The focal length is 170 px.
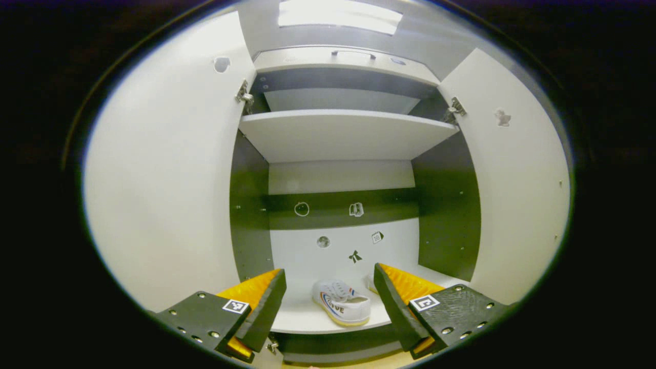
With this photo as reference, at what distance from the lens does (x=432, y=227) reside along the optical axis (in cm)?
44.6

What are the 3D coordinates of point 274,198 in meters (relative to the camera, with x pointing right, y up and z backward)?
(-0.170, -0.040, -0.504)

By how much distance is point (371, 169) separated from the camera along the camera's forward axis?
55.7 cm

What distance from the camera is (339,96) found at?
41.6 centimetres

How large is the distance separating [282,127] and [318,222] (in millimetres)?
331

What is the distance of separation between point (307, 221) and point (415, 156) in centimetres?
45.9

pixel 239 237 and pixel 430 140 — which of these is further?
pixel 430 140

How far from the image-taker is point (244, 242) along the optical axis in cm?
28.9

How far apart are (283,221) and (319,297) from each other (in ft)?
0.925

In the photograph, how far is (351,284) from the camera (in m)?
0.459

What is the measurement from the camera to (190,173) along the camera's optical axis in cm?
13.1

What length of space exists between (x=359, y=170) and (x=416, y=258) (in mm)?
438

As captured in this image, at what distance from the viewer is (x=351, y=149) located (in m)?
0.475

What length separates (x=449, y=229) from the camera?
0.368 metres

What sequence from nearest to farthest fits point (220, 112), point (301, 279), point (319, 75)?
point (220, 112)
point (319, 75)
point (301, 279)

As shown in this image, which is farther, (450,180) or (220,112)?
(450,180)

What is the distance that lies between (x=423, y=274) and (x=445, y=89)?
2.134 feet

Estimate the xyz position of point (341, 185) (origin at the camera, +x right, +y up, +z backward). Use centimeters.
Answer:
(4.5, 0.6, -53.5)

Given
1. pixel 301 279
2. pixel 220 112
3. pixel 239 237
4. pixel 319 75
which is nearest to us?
pixel 220 112

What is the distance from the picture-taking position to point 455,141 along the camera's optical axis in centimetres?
32.5

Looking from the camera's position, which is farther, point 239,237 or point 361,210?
point 361,210

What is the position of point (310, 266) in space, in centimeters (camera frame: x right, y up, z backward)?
(-5.7, -29.1, -47.6)

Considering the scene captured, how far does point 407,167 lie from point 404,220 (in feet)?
0.741
